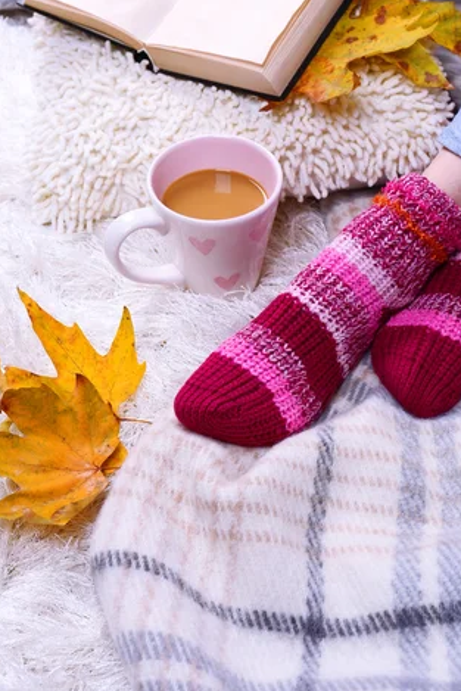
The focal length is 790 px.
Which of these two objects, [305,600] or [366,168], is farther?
[366,168]

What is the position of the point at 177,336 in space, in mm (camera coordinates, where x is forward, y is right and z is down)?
(658, -44, -8)

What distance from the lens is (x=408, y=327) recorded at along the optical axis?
623 millimetres

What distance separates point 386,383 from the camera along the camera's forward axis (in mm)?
615

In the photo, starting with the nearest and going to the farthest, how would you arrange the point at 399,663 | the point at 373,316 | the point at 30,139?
1. the point at 399,663
2. the point at 373,316
3. the point at 30,139

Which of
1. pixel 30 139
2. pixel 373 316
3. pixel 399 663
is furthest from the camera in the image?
pixel 30 139

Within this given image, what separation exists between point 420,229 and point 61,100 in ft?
1.21

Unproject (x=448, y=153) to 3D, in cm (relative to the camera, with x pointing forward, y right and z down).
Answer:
(65, 18, -16)

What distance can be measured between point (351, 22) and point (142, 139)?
23 cm

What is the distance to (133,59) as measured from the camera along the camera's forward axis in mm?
755

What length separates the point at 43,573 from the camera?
54 cm

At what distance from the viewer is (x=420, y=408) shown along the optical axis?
0.59 m

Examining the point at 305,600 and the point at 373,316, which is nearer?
the point at 305,600

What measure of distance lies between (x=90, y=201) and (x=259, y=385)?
0.27 meters

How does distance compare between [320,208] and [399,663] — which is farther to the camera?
[320,208]

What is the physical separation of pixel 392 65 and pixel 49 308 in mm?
391

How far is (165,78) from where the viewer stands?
74cm

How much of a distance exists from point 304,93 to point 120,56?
0.19 metres

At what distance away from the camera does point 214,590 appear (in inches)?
19.8

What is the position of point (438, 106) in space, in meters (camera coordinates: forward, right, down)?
(0.73, 0.20, -0.23)

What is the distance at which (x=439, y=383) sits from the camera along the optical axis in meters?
0.59

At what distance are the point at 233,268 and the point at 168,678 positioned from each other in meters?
0.32

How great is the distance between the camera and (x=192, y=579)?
0.51 m
